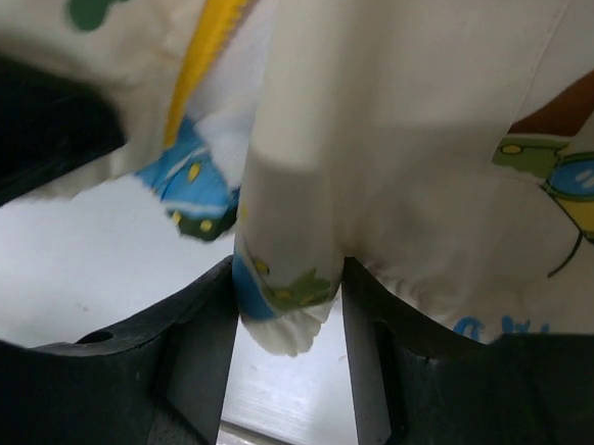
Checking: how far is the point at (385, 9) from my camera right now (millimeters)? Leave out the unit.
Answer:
92
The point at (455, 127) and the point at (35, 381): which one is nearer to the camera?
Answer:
point at (35, 381)
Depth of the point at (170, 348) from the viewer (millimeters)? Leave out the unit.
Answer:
73
